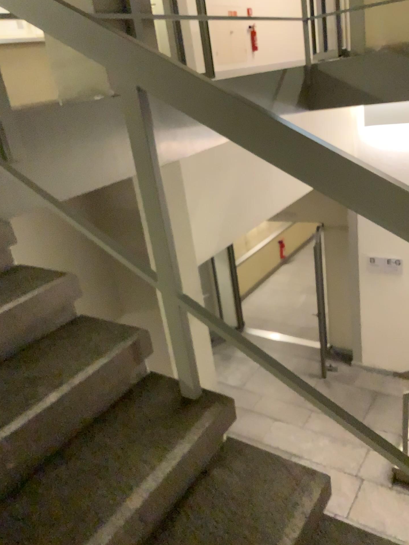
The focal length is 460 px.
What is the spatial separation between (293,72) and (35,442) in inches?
125

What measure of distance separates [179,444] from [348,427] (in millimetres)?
421

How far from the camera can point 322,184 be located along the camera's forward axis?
0.87 m

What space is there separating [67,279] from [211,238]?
1759 millimetres

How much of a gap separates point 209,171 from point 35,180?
1.62 m

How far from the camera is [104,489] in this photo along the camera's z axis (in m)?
1.08

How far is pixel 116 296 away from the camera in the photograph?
8.48 ft

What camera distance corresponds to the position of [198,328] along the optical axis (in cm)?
128

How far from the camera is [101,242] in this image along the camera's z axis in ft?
4.52

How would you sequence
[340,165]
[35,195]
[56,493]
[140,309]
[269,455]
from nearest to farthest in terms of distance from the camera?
[340,165]
[56,493]
[269,455]
[35,195]
[140,309]

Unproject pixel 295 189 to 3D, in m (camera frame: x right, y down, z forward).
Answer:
(0.82, -0.76, 4.19)

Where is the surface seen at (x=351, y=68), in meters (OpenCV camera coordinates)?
(1.17, -1.62, 3.66)

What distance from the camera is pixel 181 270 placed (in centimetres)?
270

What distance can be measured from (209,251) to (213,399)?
6.31 feet

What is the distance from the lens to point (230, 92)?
3.04 ft

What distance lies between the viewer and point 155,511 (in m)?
1.12

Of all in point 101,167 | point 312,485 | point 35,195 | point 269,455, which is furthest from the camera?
point 101,167

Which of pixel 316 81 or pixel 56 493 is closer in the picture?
pixel 56 493

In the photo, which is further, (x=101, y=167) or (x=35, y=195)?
(x=101, y=167)

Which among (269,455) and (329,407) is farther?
(269,455)

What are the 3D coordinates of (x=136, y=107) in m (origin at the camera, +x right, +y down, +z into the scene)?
(-0.16, -0.40, 1.11)

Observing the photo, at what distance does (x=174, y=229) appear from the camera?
102 inches

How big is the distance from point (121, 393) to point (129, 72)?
90cm
